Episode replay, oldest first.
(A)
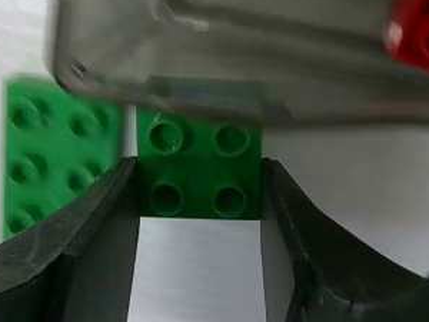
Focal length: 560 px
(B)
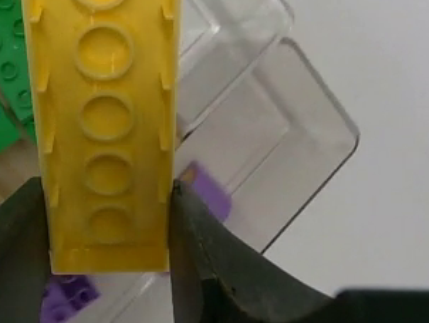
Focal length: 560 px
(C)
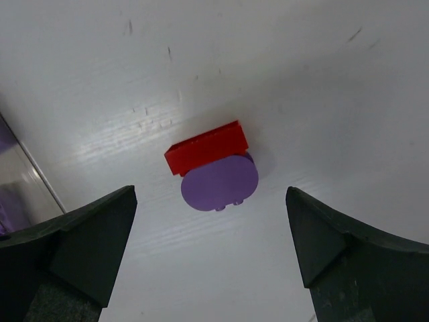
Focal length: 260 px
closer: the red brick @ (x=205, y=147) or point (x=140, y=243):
red brick @ (x=205, y=147)
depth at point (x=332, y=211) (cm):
11
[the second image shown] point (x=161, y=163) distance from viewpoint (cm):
14
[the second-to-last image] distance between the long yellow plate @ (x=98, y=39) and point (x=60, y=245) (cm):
6
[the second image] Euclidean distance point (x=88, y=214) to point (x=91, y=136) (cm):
2
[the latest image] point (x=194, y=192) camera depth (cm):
21
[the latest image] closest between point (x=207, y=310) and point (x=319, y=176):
point (x=319, y=176)
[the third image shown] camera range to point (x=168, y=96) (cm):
22
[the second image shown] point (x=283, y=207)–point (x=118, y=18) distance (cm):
27
